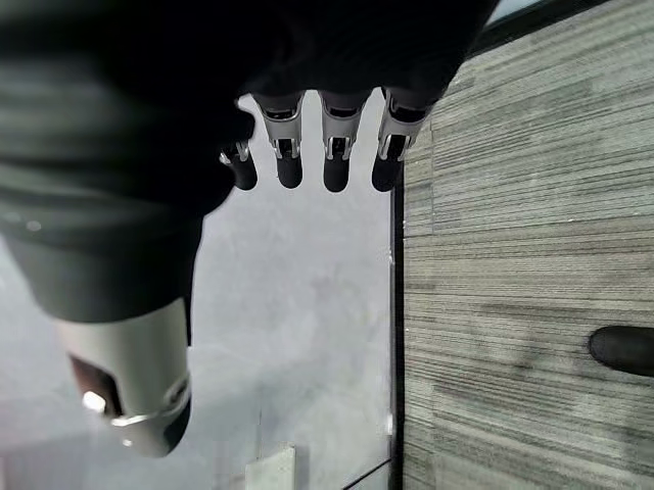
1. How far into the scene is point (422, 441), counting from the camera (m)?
0.731 metres.
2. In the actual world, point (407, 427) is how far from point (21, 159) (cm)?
85.6 centimetres.
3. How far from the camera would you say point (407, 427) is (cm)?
75.5 centimetres.
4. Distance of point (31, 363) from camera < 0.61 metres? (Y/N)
Y.
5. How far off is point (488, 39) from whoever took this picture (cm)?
65.0 centimetres.
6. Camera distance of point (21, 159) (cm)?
5.7 centimetres.
